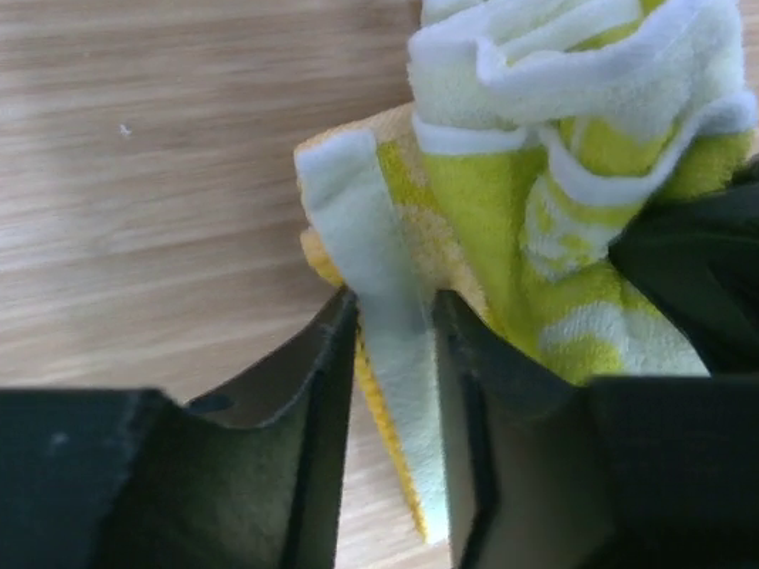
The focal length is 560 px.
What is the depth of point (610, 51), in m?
0.088
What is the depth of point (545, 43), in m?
0.115
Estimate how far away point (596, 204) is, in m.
0.105
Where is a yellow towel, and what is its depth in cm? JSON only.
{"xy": [583, 96], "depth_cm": 9.0}
